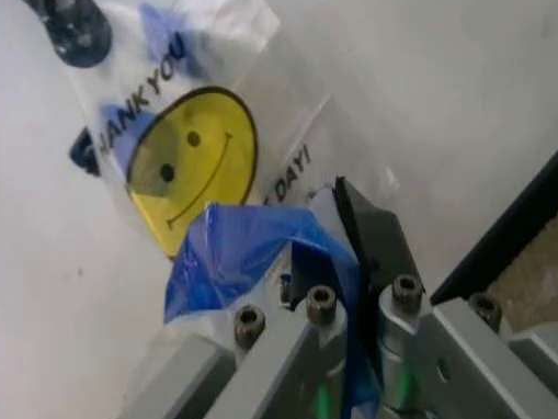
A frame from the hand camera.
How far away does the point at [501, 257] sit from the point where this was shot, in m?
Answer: 0.462
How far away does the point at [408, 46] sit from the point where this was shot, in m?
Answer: 0.393
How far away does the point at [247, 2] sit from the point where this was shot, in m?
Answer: 0.377
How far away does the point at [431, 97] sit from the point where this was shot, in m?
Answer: 0.409
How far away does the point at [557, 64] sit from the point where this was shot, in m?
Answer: 0.389
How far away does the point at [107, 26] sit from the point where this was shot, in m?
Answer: 0.388
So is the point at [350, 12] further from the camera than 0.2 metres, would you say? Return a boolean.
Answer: true
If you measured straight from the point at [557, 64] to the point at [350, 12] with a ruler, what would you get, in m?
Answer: 0.249
